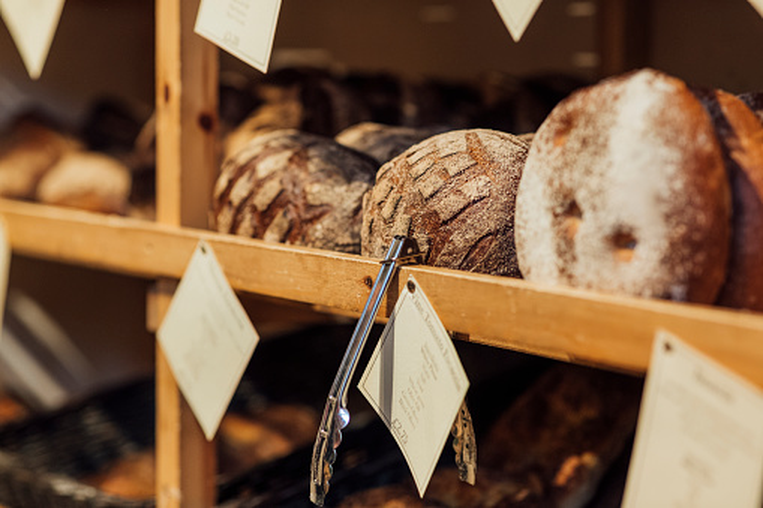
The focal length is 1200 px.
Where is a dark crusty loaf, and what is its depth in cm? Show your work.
Pixel: (450, 201)
Edges: (363, 225), (517, 182)
Apparent span = √((517 − 363)² + (225 − 182)²) = 160 px
Real span ≈ 16.1 cm
Depth = focal length × real span / apparent span = 1200 × 16.1 / 160 = 120.8 cm
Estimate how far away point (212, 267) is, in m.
1.38
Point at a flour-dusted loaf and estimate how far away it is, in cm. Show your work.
Pixel: (627, 192)
Edges: (621, 75), (630, 294)
Apparent span = √((630 − 621)² + (294 − 75)²) = 219 px
Real span ≈ 18.3 cm
Depth = focal length × real span / apparent span = 1200 × 18.3 / 219 = 100.3 cm
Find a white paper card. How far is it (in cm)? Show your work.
Pixel: (415, 382)
Edges: (409, 279), (423, 493)
Apparent span = √((423 − 409)² + (493 − 279)²) = 214 px
Real span ≈ 20.5 cm
Depth = focal length × real span / apparent span = 1200 × 20.5 / 214 = 115.0 cm
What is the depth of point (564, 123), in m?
1.07
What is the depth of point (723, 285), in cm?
100.3
